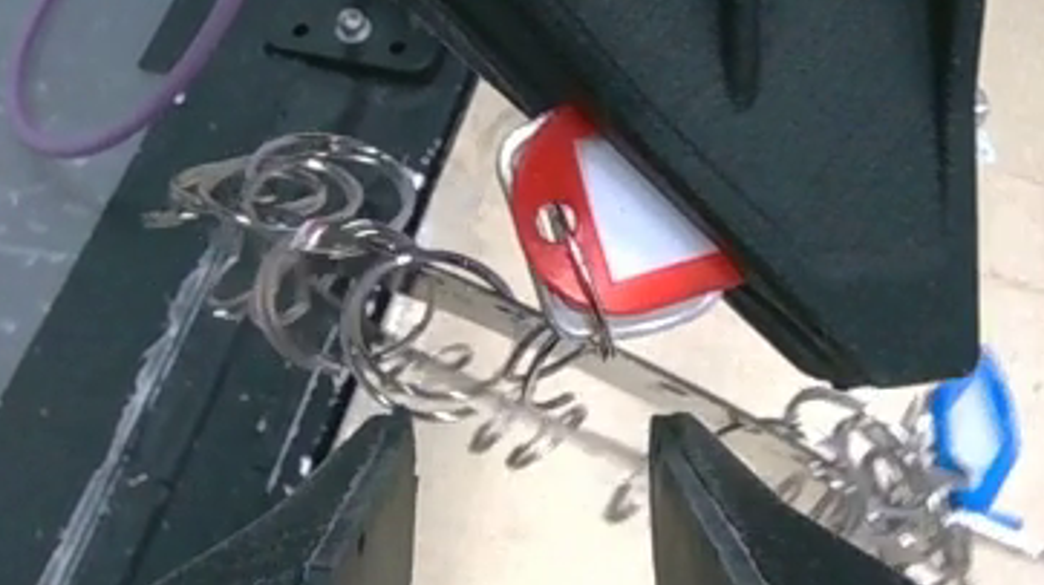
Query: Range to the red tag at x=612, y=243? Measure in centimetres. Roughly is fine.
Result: 12 centimetres.
